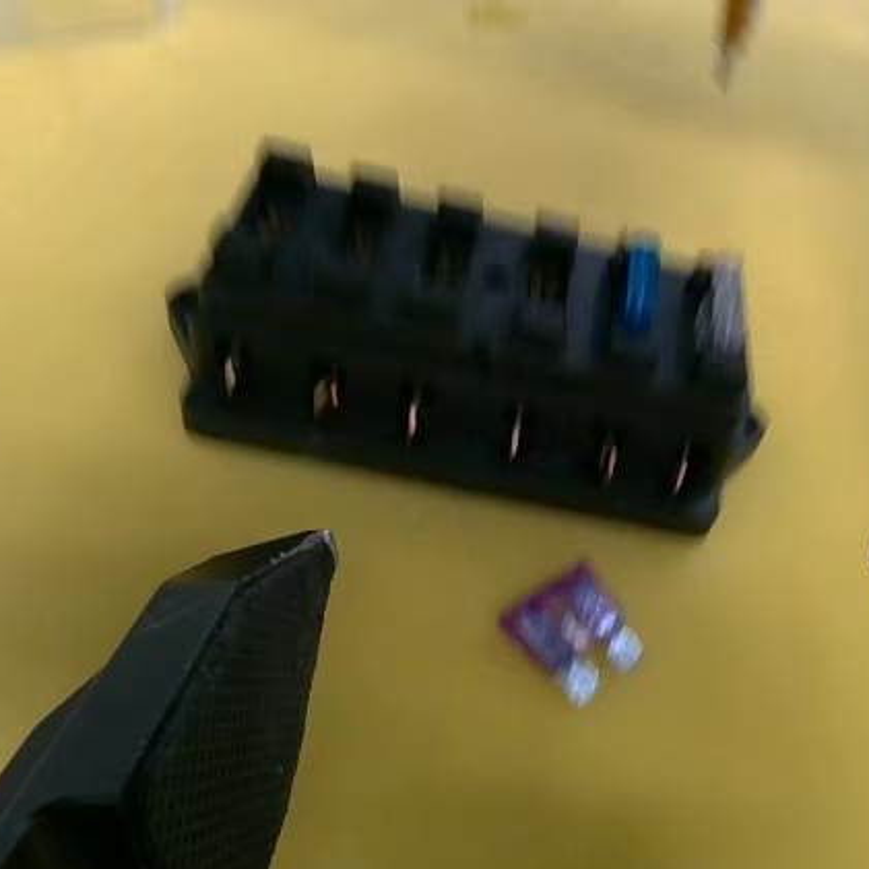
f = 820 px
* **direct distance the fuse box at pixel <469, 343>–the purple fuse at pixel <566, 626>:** 0.047m
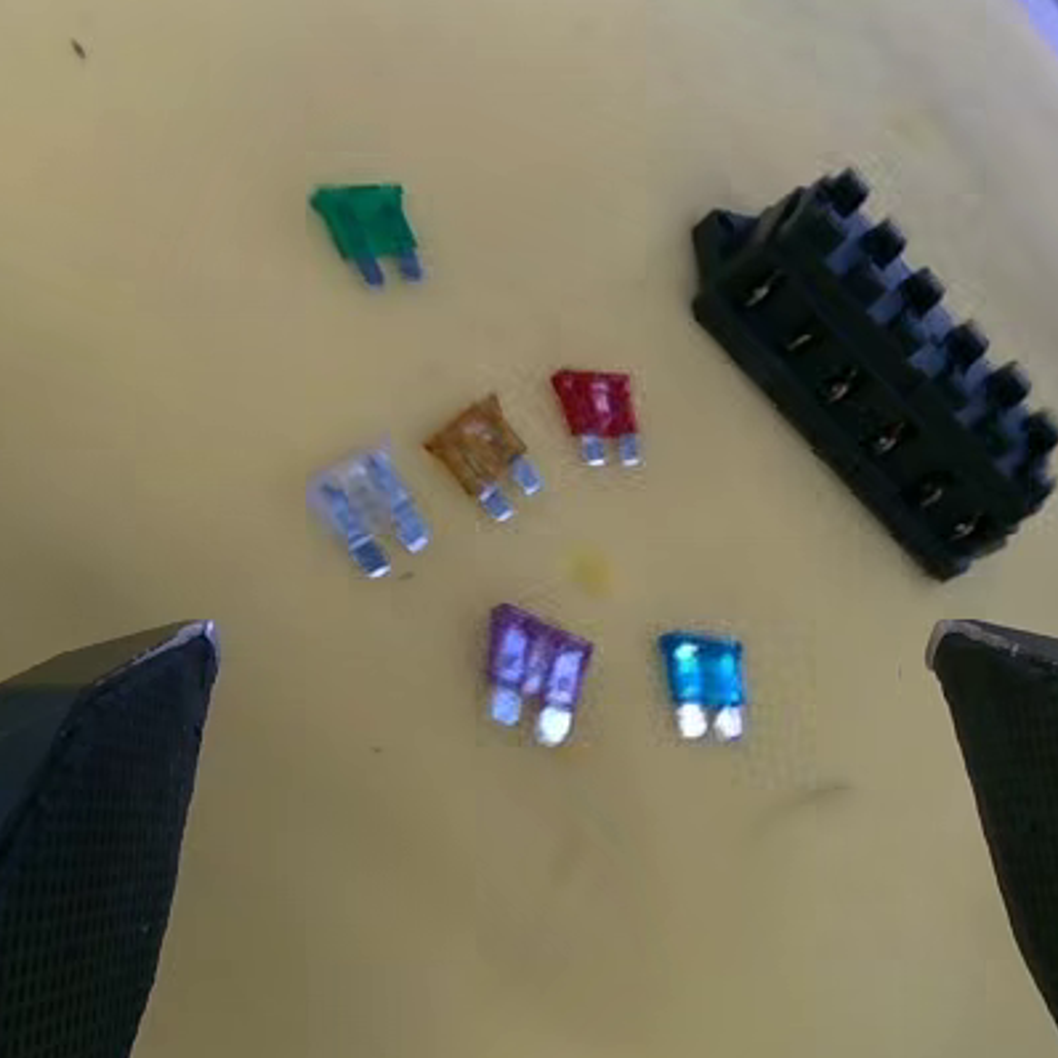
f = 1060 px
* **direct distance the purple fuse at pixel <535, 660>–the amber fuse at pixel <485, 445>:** 0.041m
